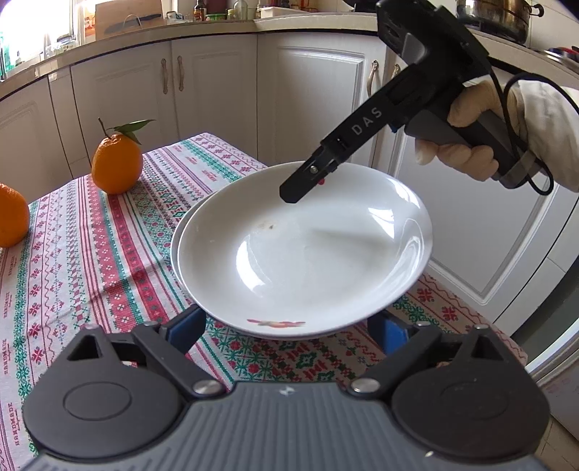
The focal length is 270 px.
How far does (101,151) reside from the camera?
0.907 ft

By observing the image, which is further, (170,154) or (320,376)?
(170,154)

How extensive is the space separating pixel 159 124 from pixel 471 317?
1095 millimetres

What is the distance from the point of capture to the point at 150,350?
0.074 m

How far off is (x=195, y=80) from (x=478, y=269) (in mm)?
1173

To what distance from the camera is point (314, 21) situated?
0.614 meters

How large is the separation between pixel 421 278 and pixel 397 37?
214 millimetres

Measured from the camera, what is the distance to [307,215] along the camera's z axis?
0.203m

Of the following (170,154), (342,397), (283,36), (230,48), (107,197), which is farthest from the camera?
(230,48)

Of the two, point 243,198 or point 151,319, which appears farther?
point 243,198

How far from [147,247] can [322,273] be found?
7.17 inches

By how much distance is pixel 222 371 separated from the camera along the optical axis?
0.161 metres

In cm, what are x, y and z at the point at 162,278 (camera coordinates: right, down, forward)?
(-10.9, 3.1, 21.8)

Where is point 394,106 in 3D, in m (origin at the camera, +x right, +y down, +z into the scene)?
(0.062, -0.079, 0.132)

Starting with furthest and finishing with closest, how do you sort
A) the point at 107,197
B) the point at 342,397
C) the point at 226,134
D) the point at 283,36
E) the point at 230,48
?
1. the point at 226,134
2. the point at 230,48
3. the point at 283,36
4. the point at 107,197
5. the point at 342,397

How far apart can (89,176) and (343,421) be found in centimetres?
50.4

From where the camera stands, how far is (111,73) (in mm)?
644

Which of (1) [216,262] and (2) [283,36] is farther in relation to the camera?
(2) [283,36]

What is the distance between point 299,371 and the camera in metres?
0.164

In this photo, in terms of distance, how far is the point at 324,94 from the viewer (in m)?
0.790

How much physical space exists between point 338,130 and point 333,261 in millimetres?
82

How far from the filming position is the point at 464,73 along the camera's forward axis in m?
0.131

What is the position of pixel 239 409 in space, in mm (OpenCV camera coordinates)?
(-11, 37, 51)
